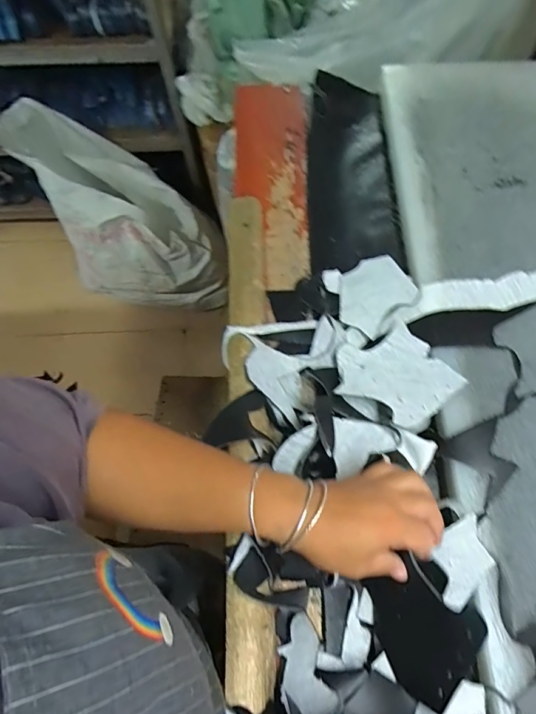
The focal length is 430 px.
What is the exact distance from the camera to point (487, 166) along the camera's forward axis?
62.1 centimetres

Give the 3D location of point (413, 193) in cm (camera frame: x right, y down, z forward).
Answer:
(20.8, -22.3, 61.4)

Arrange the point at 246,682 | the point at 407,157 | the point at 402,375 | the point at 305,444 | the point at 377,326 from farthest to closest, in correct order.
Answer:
1. the point at 407,157
2. the point at 377,326
3. the point at 402,375
4. the point at 305,444
5. the point at 246,682

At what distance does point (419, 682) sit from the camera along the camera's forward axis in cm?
32.4

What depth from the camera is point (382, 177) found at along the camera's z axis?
696 millimetres

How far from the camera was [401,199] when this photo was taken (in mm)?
626

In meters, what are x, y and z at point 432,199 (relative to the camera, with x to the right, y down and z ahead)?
(0.228, -0.209, 0.594)

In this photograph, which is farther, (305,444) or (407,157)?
(407,157)

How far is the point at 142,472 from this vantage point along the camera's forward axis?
32.4 centimetres

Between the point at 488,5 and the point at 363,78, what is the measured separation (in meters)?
0.22

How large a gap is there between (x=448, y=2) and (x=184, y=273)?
108.3 centimetres

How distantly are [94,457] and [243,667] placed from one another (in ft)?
0.70

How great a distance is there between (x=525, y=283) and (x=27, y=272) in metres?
1.81

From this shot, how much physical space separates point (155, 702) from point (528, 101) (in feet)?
2.88

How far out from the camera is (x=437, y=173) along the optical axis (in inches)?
24.61

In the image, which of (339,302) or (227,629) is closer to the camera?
(227,629)

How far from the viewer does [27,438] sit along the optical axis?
287 millimetres

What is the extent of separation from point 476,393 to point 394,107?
500mm

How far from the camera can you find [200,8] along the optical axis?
4.559ft

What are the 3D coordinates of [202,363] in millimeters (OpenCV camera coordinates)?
(-265, 42, 1869)

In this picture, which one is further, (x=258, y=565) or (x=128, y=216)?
(x=128, y=216)

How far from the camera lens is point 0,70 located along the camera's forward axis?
142.1 cm

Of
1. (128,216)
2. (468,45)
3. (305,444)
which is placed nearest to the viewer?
(305,444)
